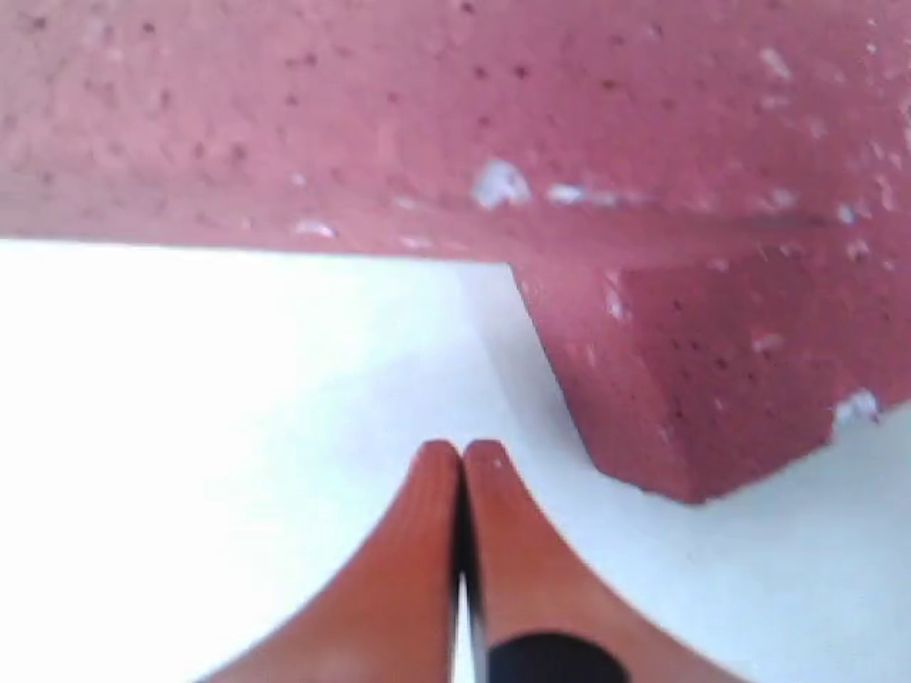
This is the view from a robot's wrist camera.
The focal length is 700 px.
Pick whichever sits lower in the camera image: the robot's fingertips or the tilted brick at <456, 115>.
The robot's fingertips.
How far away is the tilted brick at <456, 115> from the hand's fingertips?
About 69 mm.
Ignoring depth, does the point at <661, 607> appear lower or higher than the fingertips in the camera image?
Lower.
